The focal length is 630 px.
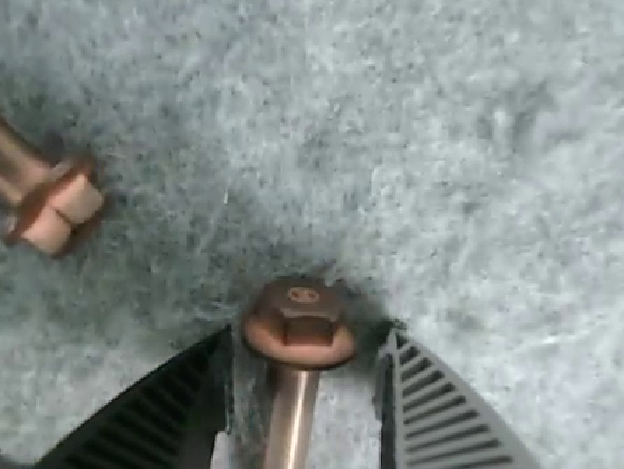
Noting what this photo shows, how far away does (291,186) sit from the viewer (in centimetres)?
10.4

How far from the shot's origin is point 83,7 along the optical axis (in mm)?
94

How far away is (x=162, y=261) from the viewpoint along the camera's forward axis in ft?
0.35

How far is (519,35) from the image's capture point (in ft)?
0.32

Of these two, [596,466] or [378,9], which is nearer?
[378,9]

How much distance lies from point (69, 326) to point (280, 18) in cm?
6.3

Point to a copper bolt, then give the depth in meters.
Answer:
(295,378), 0.108 meters

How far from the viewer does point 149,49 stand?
96 millimetres

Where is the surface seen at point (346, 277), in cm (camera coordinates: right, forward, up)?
(0.6, 10.9, -0.7)

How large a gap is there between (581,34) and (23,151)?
0.285ft

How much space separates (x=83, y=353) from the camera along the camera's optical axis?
0.11 m

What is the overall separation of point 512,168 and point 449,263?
18 mm

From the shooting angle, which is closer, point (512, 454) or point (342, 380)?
point (512, 454)

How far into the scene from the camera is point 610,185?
104mm

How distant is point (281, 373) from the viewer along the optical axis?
10.8 centimetres

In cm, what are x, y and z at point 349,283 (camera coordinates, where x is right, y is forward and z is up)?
(0.6, 11.0, -0.8)
